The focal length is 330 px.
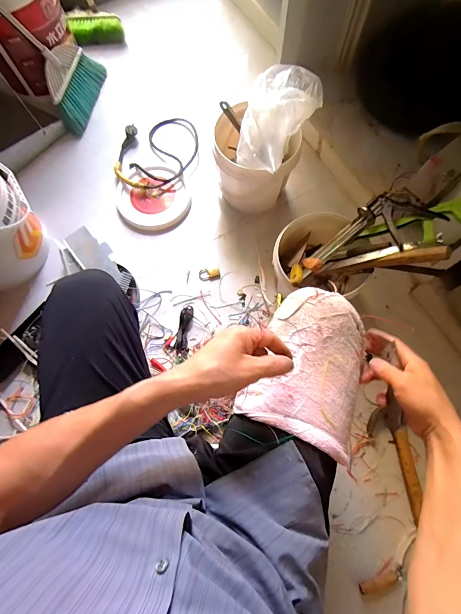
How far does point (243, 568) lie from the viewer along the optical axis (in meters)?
0.327

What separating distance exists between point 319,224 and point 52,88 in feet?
3.074

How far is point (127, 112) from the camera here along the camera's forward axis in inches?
46.70

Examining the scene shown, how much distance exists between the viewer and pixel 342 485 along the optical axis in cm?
76.4

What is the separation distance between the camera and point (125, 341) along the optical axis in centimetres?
52.0

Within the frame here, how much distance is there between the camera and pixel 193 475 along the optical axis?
1.278 ft

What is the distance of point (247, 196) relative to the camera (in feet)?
3.005

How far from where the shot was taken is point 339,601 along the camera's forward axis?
27.12 inches

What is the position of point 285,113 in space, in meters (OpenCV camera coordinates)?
(0.124, -0.439, 0.739)

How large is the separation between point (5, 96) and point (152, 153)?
59.9cm

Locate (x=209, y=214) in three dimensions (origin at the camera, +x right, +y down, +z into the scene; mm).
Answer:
(-64, -289, 1013)

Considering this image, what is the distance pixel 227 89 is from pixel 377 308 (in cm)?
115.4

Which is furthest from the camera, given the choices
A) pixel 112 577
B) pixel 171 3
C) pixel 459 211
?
pixel 171 3

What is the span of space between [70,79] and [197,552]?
1330mm

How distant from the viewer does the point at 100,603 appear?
227mm

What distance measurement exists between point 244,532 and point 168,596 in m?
0.135

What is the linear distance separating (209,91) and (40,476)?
4.984ft

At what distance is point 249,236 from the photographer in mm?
989

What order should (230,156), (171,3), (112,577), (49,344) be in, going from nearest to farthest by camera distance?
(112,577), (49,344), (230,156), (171,3)

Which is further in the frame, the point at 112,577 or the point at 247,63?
the point at 247,63

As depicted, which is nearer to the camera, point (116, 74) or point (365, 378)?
point (365, 378)

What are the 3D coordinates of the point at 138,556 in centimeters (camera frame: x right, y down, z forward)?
(-7.7, 21.0, 27.4)
